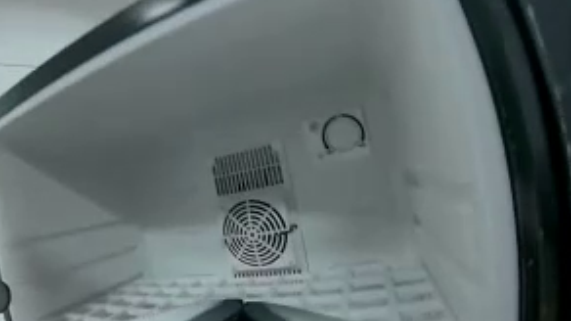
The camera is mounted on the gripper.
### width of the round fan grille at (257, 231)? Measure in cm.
8.5 centimetres

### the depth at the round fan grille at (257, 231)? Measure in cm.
34.8 centimetres

